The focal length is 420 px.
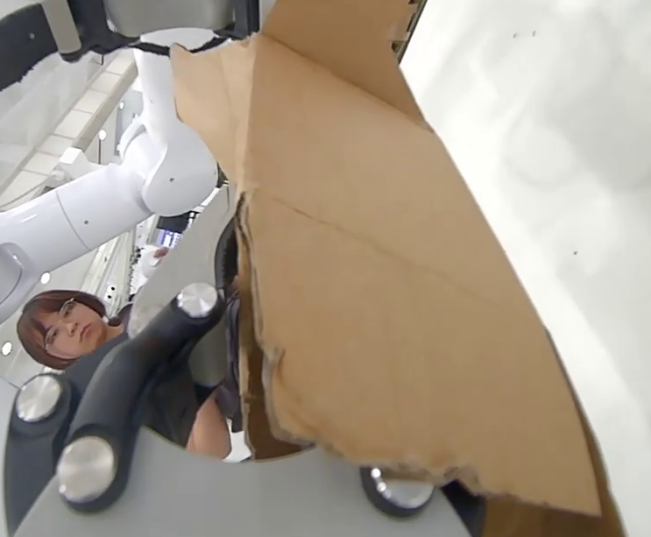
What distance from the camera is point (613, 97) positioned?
0.245 meters

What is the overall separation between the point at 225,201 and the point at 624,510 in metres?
0.245

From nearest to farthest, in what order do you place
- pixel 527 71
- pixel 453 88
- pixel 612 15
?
pixel 612 15
pixel 527 71
pixel 453 88

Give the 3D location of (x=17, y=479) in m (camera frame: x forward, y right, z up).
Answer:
(0.063, -0.047, -0.033)

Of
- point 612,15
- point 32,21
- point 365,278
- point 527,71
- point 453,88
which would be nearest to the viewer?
point 365,278

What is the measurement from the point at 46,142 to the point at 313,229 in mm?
6784

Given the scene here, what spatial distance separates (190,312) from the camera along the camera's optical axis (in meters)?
0.082

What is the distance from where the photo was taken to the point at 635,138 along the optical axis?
0.233 metres

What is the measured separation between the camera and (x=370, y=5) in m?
0.122

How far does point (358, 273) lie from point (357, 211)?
16mm

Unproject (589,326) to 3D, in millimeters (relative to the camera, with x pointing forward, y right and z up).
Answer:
(258, 145, -32)

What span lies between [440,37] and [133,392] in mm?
485

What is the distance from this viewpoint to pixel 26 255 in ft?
1.509

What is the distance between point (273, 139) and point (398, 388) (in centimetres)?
5.4

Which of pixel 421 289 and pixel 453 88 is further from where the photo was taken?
pixel 453 88

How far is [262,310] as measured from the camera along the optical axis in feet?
0.216

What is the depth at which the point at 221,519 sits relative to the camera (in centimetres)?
6.1

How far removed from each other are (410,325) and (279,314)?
0.081 feet

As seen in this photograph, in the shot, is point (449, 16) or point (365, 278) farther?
point (449, 16)

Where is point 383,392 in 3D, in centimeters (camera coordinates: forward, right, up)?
(6.9, 0.8, -1.9)

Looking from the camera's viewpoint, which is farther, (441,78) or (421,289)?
(441,78)

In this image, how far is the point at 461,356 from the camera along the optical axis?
0.081 metres

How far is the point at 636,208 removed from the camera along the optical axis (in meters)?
0.233
